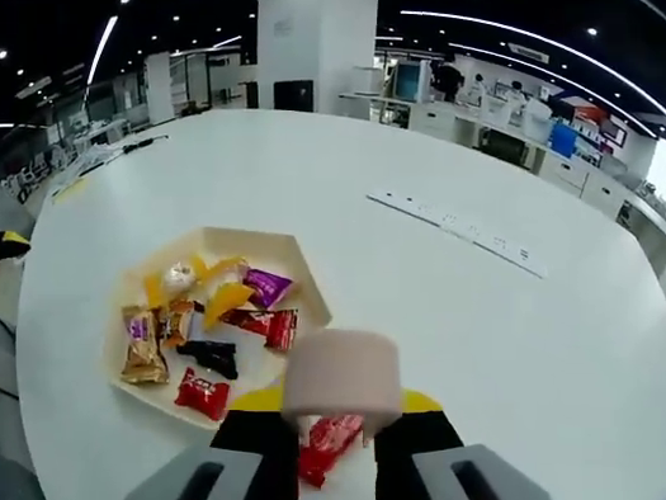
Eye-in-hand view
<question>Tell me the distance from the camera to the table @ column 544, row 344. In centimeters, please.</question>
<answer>19.9</answer>
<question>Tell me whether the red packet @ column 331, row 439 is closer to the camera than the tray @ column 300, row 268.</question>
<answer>Yes</answer>
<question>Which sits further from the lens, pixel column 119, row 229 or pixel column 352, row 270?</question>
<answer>pixel column 119, row 229</answer>
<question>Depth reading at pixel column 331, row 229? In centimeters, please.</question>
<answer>34.9</answer>
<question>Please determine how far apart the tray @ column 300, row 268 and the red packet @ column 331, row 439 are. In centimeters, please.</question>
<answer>14.9</answer>
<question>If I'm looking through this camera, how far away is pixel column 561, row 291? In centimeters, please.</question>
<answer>26.1</answer>
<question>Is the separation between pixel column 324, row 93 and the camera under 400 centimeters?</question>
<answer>Yes</answer>
